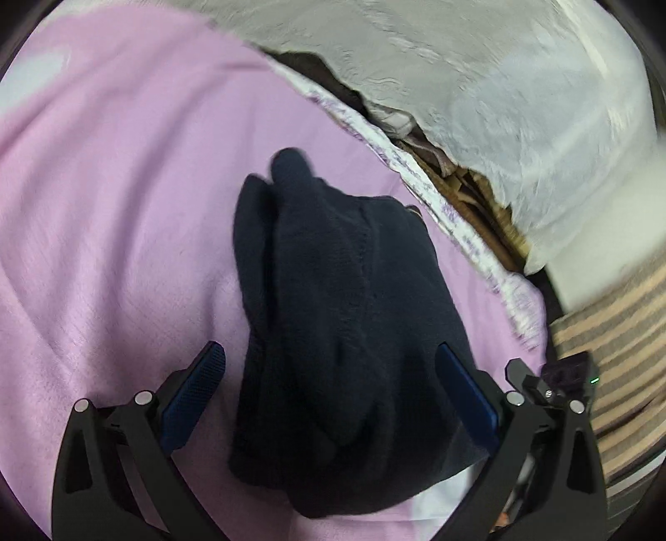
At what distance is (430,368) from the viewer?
0.123m

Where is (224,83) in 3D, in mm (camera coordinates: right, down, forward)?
(-106, -193, 189)

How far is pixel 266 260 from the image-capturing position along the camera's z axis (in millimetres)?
133

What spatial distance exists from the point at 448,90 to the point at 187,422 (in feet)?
1.911

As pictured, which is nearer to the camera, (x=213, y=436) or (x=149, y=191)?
(x=213, y=436)

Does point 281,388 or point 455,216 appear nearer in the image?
point 281,388

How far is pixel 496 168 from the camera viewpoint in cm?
46.0

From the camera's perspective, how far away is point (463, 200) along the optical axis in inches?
21.71

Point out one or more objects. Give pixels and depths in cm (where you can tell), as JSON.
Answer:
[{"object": "striped rug", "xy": [616, 354]}, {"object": "small dark navy knit garment", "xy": [333, 316], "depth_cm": 11.5}, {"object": "pink blanket", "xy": [104, 208]}, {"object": "wicker basket", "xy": [470, 196], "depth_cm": 55.9}]

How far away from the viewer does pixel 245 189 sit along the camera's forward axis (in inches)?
6.17

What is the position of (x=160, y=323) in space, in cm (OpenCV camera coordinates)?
(-7.3, 2.2, 9.1)

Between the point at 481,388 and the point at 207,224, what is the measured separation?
15.1 centimetres

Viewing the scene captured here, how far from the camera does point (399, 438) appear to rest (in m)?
0.100

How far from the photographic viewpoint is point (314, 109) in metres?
0.287

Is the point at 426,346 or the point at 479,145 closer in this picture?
the point at 426,346

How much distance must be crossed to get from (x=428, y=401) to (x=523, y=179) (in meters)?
0.599

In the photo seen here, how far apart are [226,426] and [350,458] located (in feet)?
0.183

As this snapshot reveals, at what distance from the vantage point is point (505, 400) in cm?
6.0
